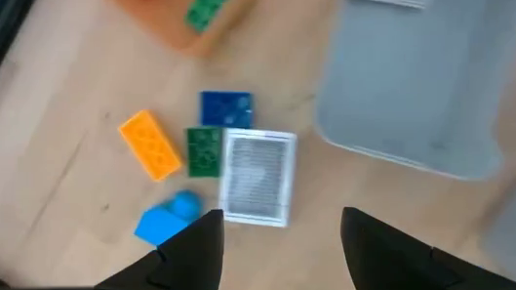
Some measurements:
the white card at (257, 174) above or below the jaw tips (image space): Above.
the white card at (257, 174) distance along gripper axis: 18cm.
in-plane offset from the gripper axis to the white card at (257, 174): 1cm to the left / 6cm down.
